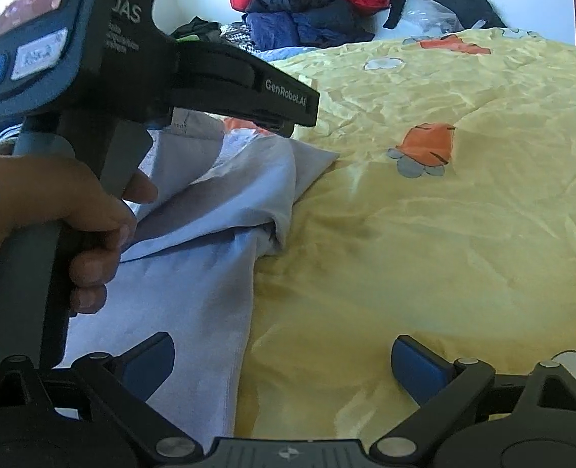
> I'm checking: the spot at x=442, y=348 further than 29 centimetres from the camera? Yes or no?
no
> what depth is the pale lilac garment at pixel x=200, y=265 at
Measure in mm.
223 millimetres
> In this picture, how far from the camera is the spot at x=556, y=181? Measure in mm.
207 millimetres
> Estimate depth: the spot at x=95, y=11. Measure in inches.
3.0 inches
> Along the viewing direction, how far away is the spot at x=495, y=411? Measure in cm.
7.8 centimetres
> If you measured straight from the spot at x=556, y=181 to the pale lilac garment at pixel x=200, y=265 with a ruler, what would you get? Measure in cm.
24.2 centimetres
